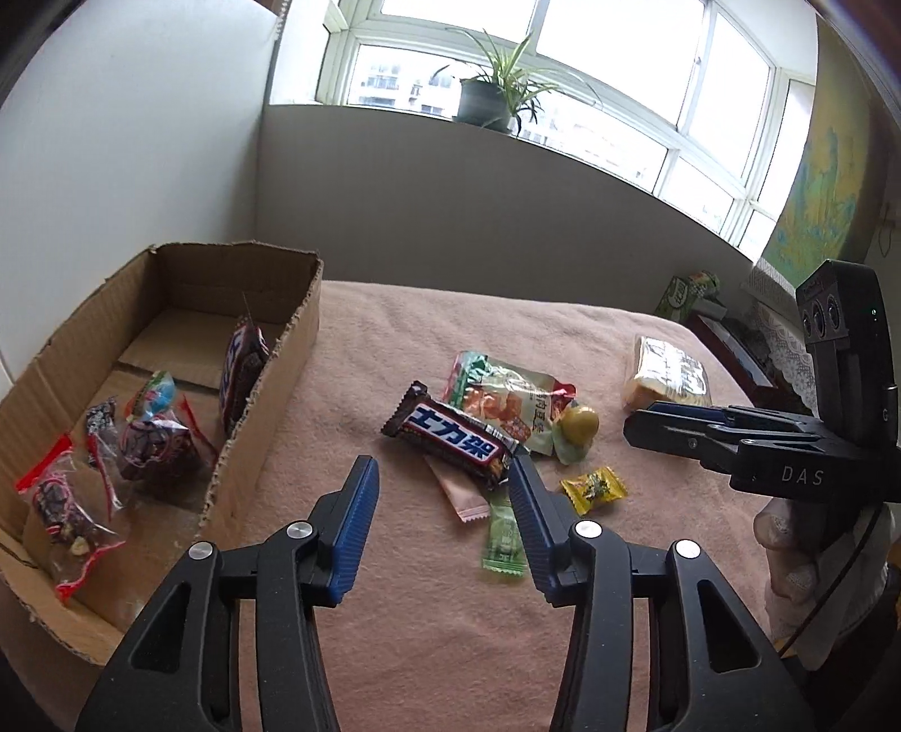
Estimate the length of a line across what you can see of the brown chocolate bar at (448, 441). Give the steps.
Real span ≈ 3.0 cm
Endpoints: (441, 457), (463, 412)
Span in the image = √((463 - 441)² + (457 - 412)²) = 50 px
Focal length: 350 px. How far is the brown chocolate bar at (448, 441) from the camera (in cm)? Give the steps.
Depth = focal length · real span / span in the image = 350 · 3.0 / 50 = 21.0 cm
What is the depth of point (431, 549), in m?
0.160
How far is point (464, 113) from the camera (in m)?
0.624
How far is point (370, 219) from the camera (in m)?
0.661
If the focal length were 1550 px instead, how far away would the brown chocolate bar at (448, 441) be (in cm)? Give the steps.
Depth = focal length · real span / span in the image = 1550 · 3.0 / 50 = 93.0 cm
